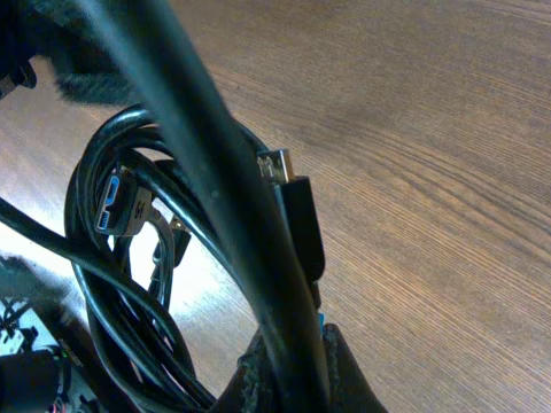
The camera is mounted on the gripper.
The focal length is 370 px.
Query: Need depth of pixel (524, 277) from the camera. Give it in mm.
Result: 248 mm
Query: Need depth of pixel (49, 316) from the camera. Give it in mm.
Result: 456 mm
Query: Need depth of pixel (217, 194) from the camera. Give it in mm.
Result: 54 mm
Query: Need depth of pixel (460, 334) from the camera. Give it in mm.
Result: 261 mm
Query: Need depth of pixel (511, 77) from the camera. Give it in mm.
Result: 277 mm
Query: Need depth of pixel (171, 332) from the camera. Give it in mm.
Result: 152 mm
